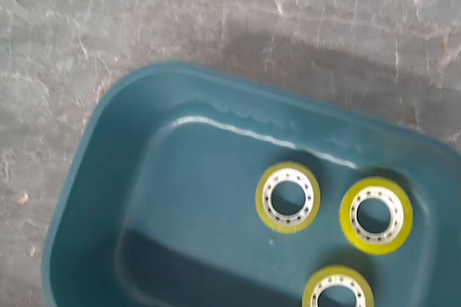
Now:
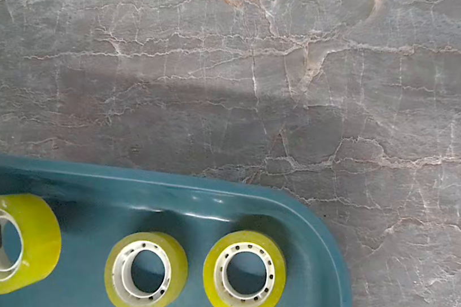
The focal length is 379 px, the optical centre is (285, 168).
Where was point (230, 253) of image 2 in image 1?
[362, 197]
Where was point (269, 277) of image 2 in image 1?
[393, 223]
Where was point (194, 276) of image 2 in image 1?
[327, 210]
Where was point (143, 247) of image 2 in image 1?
[287, 176]
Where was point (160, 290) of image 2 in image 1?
[298, 216]
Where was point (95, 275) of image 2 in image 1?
[242, 192]
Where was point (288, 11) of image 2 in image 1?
[435, 2]
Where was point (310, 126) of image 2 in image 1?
[441, 104]
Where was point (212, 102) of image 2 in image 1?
[357, 68]
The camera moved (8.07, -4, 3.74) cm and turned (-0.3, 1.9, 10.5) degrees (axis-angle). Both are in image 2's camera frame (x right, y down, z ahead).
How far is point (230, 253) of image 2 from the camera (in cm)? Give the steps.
Match in image 1: (362, 197)
Lens distortion: small, but non-square pixels can throw off triangulation
Estimated depth ≈ 22.3 cm
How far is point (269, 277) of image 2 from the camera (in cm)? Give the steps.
Match in image 1: (393, 223)
Lens distortion: small, but non-square pixels can throw off triangulation
Estimated depth ≈ 22.2 cm
